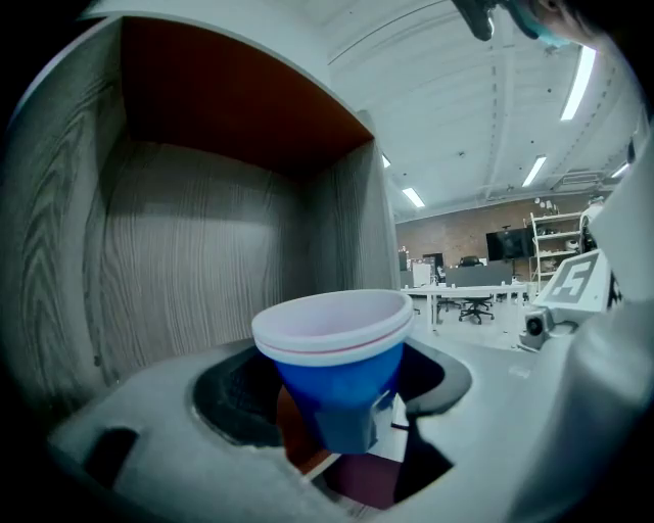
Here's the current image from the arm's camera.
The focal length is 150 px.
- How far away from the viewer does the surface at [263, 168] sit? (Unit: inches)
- 7.5 inches
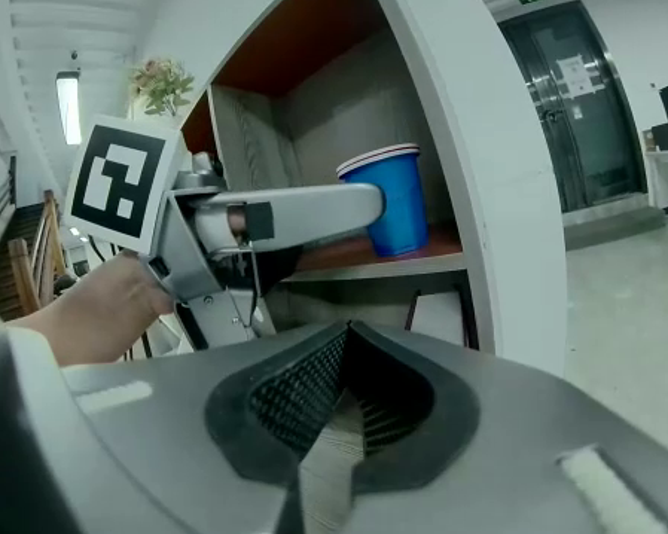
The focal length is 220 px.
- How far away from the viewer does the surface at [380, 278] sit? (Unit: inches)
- 13.4 inches
